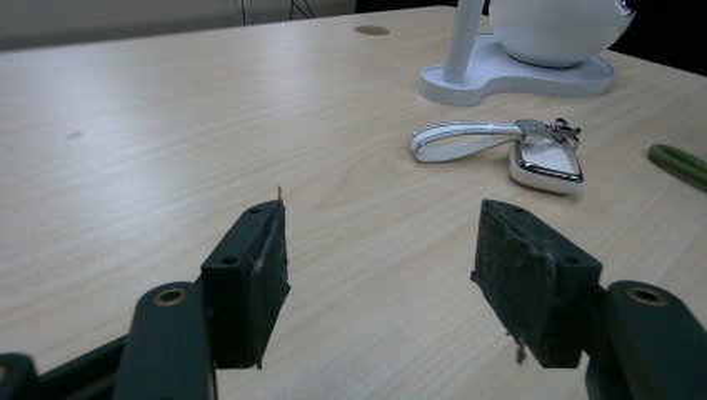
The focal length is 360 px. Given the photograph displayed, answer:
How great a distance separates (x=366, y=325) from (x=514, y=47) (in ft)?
1.14

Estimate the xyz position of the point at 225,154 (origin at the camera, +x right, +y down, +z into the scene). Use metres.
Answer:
(-0.083, -0.030, 0.234)

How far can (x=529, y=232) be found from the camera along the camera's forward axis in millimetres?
83

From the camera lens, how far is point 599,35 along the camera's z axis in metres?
0.34

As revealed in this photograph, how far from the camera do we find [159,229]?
179mm

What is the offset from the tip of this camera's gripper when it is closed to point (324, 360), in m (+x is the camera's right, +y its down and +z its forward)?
(-0.020, 0.052, 0.020)

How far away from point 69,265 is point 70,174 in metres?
0.08

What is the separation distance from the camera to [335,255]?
0.17m

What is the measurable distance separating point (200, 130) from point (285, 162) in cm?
7.2

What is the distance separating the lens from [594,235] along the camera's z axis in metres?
0.20

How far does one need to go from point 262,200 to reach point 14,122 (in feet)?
0.63

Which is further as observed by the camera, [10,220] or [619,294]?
[10,220]

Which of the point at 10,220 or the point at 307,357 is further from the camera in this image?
the point at 10,220

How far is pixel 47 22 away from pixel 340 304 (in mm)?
1501

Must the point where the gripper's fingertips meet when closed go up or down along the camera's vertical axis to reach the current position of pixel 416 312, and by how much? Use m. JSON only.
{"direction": "down", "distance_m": 0.040}

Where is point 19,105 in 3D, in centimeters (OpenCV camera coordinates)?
(-24.5, -6.9, 26.4)

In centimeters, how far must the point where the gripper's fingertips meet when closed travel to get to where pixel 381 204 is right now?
9.2

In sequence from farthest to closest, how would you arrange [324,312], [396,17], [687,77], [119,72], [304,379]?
[396,17] → [687,77] → [119,72] → [324,312] → [304,379]

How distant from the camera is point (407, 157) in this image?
0.25m

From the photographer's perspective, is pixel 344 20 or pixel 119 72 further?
pixel 344 20

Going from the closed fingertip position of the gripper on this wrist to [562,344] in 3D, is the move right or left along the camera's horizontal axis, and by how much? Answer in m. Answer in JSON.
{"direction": "right", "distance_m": 0.033}

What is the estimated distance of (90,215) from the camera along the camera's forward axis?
182 millimetres

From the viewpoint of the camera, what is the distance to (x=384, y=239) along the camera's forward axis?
185 mm

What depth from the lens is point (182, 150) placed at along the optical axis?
233mm

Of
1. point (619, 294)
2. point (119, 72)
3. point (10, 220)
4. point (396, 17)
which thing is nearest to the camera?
point (619, 294)

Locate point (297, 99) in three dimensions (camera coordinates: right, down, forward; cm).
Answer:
(-4.7, -8.5, 30.5)

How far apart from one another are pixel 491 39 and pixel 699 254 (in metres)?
0.33
